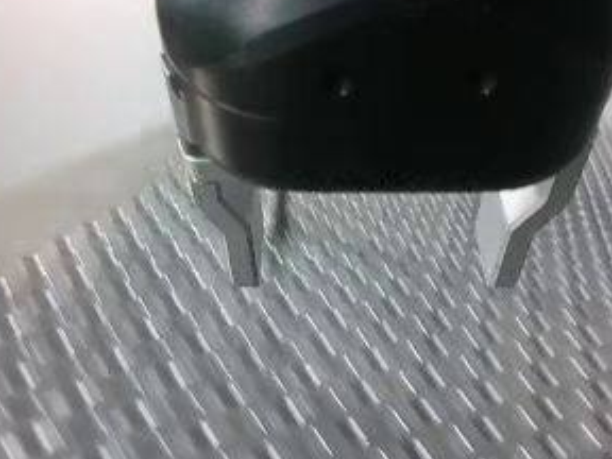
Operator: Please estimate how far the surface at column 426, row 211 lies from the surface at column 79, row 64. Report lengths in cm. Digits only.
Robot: 120.1
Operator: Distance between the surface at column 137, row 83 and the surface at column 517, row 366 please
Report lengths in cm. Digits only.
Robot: 125.5
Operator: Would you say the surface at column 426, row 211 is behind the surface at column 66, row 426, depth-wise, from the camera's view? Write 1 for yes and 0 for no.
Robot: 1
